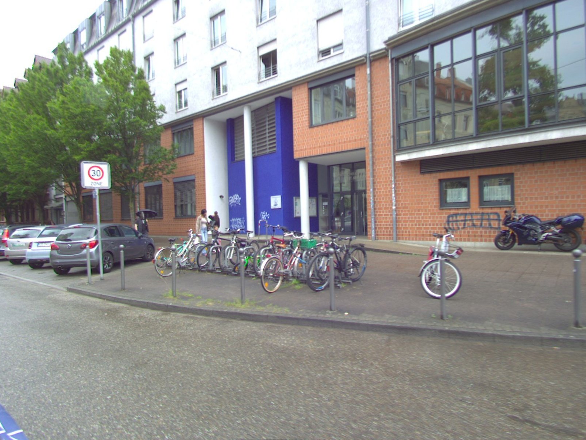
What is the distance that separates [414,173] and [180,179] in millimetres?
14602

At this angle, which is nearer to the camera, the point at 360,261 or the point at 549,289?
the point at 549,289

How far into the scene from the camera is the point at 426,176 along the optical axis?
13.3m

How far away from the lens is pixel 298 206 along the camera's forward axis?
1867cm

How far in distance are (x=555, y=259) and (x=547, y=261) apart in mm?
350

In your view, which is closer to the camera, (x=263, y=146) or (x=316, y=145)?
(x=316, y=145)

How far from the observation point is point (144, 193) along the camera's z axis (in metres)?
25.5

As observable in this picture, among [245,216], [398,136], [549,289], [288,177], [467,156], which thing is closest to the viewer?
[549,289]

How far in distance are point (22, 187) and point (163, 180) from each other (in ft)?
40.7

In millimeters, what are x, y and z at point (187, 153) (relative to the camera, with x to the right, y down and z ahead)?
(-6556, -3992, 22301)

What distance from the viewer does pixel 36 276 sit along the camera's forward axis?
10419 mm

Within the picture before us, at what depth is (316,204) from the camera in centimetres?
1944

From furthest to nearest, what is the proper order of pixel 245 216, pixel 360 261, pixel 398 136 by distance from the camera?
pixel 245 216 > pixel 398 136 > pixel 360 261

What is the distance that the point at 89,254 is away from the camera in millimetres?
8631

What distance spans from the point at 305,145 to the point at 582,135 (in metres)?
9.61

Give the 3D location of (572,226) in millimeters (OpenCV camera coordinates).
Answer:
(7482, 162, 10199)

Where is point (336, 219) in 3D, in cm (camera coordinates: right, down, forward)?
(234, -4, 2031)

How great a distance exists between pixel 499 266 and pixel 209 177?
1666cm

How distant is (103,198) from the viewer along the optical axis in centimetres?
2949

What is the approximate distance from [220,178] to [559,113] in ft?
54.7

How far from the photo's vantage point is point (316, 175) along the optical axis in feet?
64.2

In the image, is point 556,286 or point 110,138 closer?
point 556,286

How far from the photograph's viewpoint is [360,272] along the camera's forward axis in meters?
7.75
